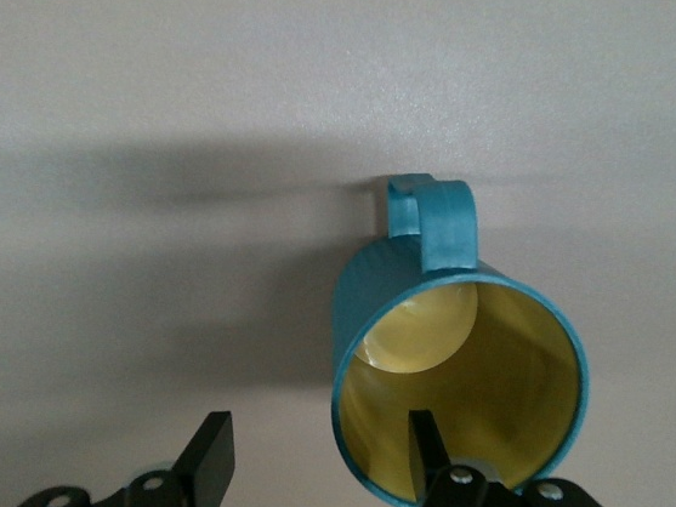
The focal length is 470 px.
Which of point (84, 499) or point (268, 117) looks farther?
point (268, 117)

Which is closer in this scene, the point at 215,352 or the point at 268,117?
the point at 268,117

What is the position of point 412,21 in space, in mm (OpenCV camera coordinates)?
(33, -102, 205)

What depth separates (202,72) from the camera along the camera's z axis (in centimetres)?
20.8

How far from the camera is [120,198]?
0.22m

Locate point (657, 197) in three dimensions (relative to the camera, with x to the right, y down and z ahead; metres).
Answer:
(0.157, -0.028, 0.225)

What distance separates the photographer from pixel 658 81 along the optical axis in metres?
0.21

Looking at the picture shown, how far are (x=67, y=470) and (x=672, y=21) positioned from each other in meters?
0.37

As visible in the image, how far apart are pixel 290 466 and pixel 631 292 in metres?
0.20

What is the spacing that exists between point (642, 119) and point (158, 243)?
236 mm

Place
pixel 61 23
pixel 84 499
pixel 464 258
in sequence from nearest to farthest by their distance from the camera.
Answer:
1. pixel 84 499
2. pixel 464 258
3. pixel 61 23

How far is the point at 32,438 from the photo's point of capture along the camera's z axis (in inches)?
9.61

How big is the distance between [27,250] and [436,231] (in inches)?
7.62

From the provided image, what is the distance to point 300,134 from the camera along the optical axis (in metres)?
0.21

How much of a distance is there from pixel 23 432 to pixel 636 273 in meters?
0.33

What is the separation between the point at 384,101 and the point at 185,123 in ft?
0.29

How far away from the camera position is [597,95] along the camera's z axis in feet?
0.70

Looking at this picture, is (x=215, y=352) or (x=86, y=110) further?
(x=215, y=352)

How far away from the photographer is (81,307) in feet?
0.75

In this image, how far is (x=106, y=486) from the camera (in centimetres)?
25.2

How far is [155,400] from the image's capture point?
242mm

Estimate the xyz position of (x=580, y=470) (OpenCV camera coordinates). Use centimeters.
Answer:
(13.8, 12.3, 25.9)

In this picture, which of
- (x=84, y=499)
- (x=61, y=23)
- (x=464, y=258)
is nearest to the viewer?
(x=84, y=499)
